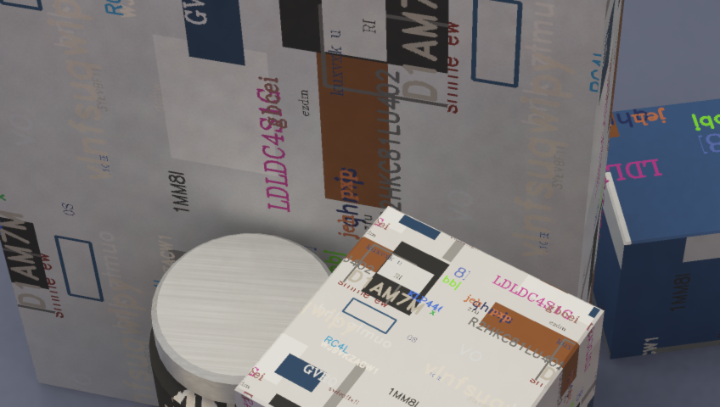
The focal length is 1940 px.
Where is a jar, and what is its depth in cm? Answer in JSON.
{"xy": [226, 314], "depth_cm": 62.2}
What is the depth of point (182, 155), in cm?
63.0
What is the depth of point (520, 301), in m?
0.52
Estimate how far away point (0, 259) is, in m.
0.80
